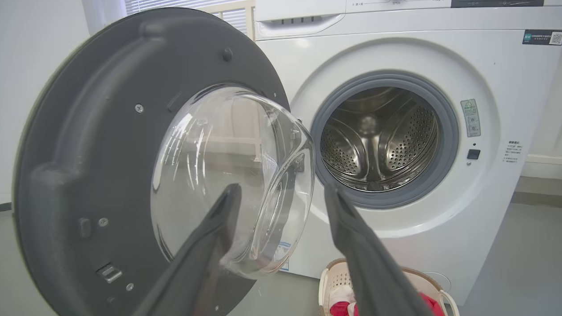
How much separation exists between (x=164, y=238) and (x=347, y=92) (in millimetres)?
463

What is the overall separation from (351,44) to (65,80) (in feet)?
1.564

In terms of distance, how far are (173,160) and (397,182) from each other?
0.549 meters

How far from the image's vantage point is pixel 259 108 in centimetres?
32.7

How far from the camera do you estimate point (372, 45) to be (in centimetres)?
46.8

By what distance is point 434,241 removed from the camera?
533 mm

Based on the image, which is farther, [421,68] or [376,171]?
[376,171]

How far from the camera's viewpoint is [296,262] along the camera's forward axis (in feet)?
2.248

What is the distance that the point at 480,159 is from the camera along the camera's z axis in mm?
467

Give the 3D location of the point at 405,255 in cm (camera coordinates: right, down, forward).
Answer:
(34.1, 26.8, 56.8)

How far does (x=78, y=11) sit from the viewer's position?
1.195 m

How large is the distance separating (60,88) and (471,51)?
2.007ft

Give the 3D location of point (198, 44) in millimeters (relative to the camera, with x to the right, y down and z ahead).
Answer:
(-95, -132, 256)

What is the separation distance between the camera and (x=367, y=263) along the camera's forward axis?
0.207ft

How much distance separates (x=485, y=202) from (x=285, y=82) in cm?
54.0

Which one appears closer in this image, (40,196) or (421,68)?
(40,196)

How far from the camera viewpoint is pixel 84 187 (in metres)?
0.170

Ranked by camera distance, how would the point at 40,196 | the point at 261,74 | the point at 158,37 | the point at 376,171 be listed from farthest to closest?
the point at 376,171
the point at 261,74
the point at 158,37
the point at 40,196

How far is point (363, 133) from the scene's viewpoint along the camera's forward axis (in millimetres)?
873

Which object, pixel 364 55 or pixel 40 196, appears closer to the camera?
pixel 40 196

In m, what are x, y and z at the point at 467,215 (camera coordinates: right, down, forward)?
(0.444, 0.137, 0.491)

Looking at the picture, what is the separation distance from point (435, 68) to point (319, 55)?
0.793 ft

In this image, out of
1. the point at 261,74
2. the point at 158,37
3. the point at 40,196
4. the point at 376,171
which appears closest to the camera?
the point at 40,196
